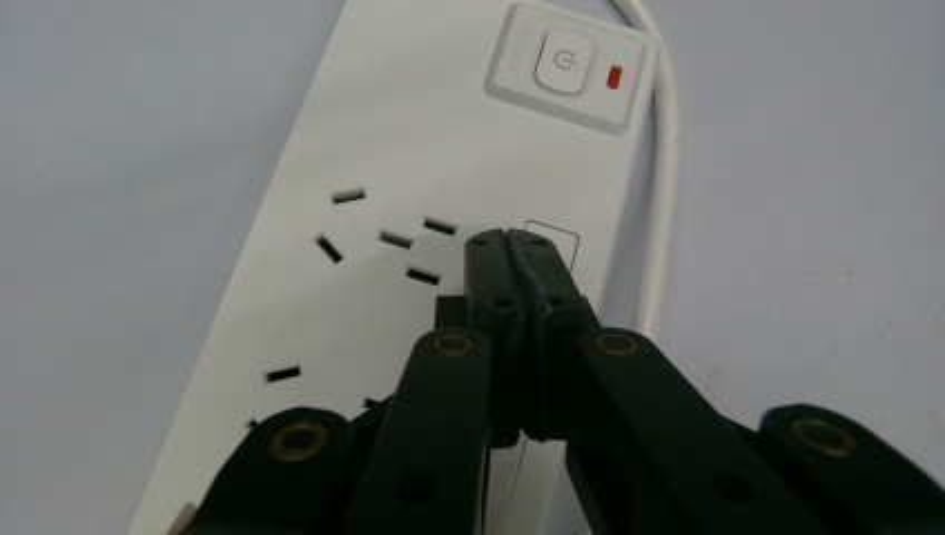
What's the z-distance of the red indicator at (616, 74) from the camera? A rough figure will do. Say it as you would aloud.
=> Twelve centimetres.
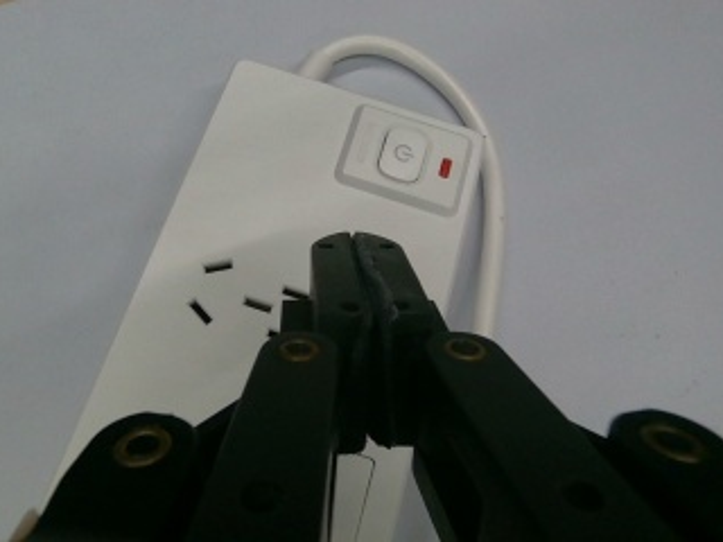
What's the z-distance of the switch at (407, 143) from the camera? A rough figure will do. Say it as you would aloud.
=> Fifteen centimetres.
